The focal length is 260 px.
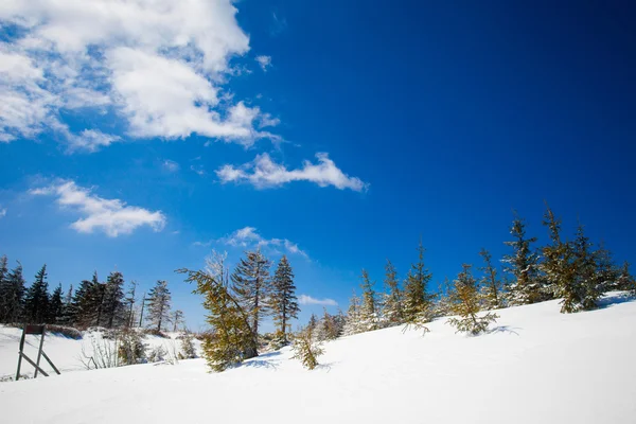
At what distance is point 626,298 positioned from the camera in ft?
33.4

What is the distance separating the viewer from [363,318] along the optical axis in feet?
83.8

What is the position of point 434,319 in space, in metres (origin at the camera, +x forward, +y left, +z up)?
(14.48, -6.39, -5.93)

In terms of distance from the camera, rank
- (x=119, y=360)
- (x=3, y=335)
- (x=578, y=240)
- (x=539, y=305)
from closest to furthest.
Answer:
1. (x=539, y=305)
2. (x=578, y=240)
3. (x=119, y=360)
4. (x=3, y=335)

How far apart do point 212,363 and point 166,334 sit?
41.5 metres

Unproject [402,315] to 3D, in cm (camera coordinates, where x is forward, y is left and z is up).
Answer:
(2116, -678, -832)

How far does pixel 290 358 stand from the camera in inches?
400

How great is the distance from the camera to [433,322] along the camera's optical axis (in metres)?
12.7

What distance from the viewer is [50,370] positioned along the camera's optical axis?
57.1 feet

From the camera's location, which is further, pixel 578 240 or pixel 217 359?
pixel 578 240

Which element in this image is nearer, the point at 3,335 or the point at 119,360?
the point at 119,360

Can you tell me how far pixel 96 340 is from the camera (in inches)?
1179

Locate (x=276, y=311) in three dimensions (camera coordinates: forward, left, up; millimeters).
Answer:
(28297, 4506, -10666)

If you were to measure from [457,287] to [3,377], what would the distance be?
21.3 metres

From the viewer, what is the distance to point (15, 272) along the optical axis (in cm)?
4803

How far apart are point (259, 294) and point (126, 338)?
40.0 feet

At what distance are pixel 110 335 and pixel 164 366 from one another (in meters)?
28.7

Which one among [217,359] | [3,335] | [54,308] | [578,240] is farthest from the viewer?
[54,308]

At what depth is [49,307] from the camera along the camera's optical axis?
165 ft

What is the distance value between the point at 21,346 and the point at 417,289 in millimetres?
22076

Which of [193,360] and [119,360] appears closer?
[193,360]

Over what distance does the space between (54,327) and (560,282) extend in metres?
43.5

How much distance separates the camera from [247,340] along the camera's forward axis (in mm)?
11906
